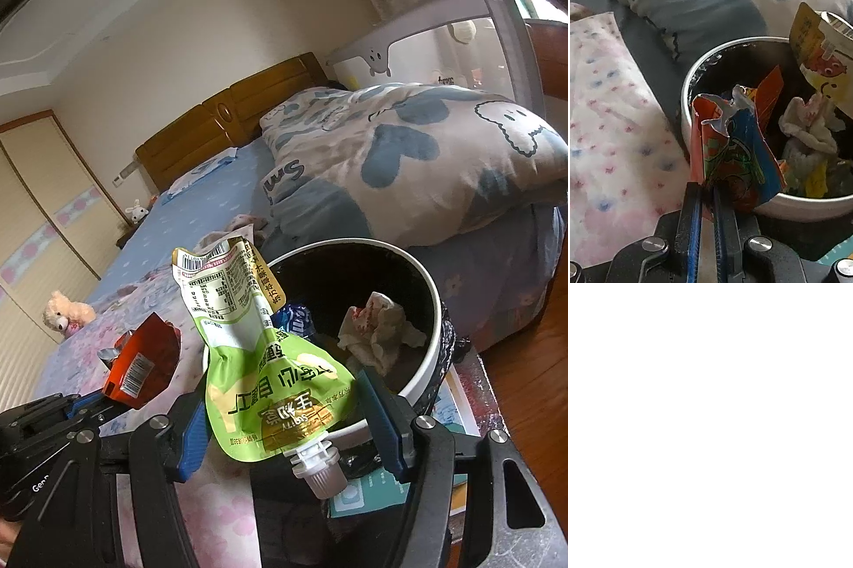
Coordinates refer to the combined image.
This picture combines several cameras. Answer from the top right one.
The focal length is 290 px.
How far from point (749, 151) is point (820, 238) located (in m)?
0.122

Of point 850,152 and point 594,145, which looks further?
point 850,152

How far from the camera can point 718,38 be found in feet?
1.174

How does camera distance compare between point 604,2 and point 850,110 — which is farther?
point 604,2

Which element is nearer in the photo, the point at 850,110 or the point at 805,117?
the point at 850,110

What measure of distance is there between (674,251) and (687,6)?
353mm

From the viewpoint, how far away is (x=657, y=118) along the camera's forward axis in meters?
0.244

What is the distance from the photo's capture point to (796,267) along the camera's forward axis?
7.1 cm

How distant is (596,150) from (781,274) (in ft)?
0.623

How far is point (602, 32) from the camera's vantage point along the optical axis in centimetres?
34.5

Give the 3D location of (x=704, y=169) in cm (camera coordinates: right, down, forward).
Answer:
(-0.3, 1.1, 11.0)

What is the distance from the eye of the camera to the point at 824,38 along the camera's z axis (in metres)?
0.132

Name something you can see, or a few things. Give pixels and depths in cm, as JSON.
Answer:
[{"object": "crumpled tissue", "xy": [810, 123], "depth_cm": 28.3}, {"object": "pouch", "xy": [847, 63], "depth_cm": 13.3}, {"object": "round white-rimmed trash bin", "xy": [833, 207], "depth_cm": 17.5}]

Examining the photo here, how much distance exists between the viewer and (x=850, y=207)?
18.4 cm

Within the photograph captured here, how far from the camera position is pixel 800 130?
0.285 meters

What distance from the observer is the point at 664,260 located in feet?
0.256

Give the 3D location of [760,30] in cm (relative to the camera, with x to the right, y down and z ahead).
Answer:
(6.7, -14.8, 35.8)

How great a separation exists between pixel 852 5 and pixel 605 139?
0.429 meters
